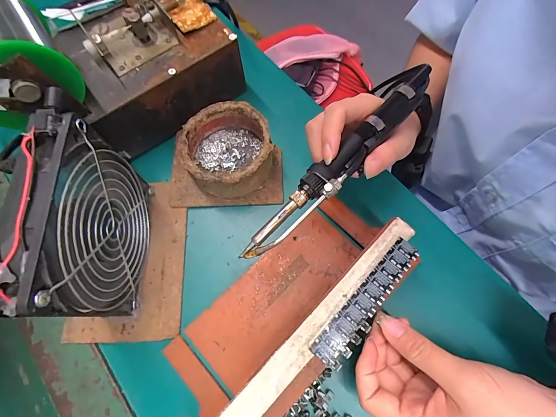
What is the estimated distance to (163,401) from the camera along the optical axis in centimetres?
23.6

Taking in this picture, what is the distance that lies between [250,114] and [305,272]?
15.3 centimetres

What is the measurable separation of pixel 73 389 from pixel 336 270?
0.235 metres

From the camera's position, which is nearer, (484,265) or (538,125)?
(538,125)

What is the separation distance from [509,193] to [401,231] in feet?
0.285

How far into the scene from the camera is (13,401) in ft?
0.792

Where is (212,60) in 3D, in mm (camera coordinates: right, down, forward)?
(-60, -135, 270)

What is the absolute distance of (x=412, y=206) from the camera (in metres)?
0.282

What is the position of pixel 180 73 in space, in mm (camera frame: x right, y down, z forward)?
(-86, -119, 261)

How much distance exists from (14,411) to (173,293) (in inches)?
5.95

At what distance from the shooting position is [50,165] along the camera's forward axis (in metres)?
0.174

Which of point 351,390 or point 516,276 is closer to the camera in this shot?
point 351,390

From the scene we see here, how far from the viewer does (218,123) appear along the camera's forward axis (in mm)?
307

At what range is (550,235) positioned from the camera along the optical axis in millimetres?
211

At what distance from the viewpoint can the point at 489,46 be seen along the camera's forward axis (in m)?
0.224

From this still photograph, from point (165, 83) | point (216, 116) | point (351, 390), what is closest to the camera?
point (351, 390)

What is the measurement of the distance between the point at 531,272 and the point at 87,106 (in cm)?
39.7

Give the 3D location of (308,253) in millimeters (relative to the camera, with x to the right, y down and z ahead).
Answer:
(27, 40, 265)

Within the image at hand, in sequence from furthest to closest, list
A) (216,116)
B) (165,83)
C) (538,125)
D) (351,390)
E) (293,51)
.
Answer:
(293,51), (216,116), (165,83), (351,390), (538,125)

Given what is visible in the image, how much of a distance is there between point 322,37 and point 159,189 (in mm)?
550

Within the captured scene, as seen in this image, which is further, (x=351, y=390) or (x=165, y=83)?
(x=165, y=83)

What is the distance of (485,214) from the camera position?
0.265 metres

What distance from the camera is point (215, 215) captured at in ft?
0.937
